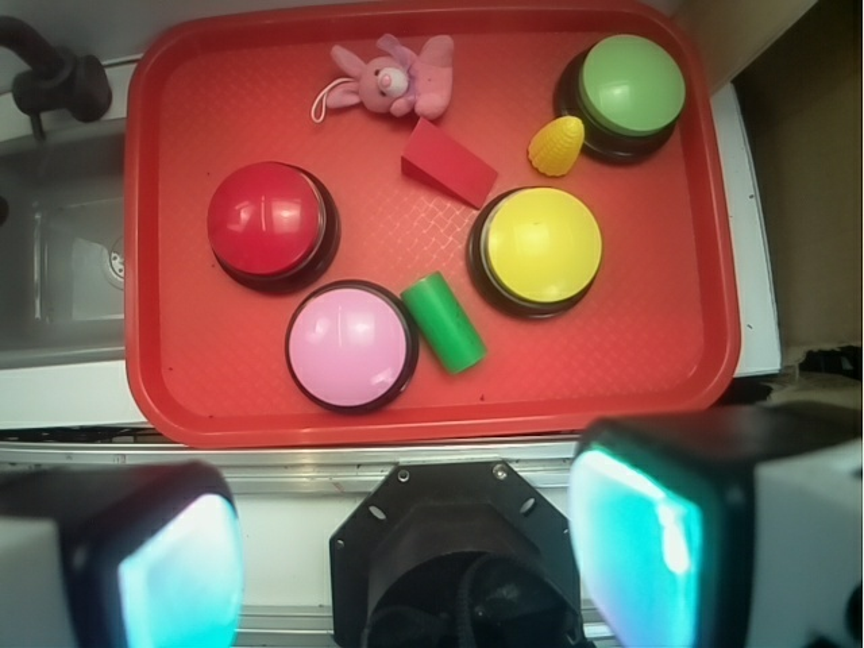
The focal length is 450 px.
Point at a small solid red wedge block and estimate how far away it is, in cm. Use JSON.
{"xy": [448, 162], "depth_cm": 29.2}
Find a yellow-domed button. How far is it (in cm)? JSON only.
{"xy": [540, 247], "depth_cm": 27.3}
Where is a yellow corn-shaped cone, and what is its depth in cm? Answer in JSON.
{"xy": [556, 145], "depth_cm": 27.7}
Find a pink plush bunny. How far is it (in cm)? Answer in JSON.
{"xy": [392, 77], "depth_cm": 28.0}
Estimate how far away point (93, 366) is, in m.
0.316
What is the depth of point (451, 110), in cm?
30.4
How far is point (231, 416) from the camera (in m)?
0.303
